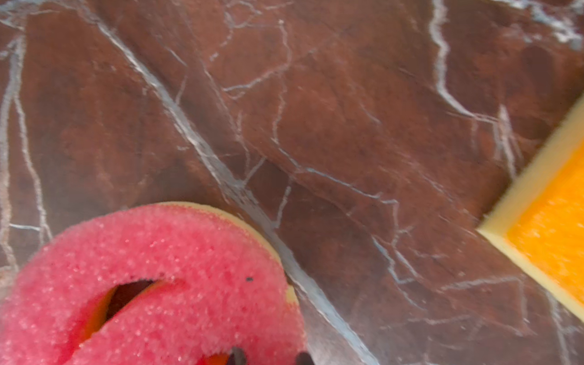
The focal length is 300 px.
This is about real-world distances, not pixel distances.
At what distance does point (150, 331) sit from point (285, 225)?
2.44 inches

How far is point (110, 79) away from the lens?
11.8 cm

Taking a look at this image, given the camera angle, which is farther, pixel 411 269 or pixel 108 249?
pixel 411 269

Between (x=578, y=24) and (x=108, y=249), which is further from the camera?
(x=578, y=24)

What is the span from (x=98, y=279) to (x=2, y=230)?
7.2 centimetres

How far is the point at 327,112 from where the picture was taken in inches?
4.98

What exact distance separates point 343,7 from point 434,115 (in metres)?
0.06

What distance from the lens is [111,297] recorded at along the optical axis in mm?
96

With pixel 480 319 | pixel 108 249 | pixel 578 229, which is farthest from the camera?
pixel 480 319

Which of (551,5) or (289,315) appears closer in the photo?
(289,315)

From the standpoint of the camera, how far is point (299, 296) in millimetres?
129

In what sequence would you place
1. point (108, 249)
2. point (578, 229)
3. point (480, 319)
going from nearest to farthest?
point (108, 249) < point (578, 229) < point (480, 319)

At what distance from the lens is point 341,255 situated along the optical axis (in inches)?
5.10

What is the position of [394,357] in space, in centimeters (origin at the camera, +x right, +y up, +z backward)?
(4.4, -7.2, -13.4)

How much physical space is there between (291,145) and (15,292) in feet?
0.34

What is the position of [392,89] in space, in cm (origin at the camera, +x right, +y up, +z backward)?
(4.0, 3.5, -12.8)

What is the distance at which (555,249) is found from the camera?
0.12 meters

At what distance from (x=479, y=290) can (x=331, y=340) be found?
2.63 inches

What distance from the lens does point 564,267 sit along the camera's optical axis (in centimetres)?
11.7

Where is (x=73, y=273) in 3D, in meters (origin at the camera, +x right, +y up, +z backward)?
(-0.064, -0.025, -0.084)

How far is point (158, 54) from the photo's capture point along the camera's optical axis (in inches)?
4.72

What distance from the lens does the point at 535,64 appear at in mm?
132

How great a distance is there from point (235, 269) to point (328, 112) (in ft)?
0.23
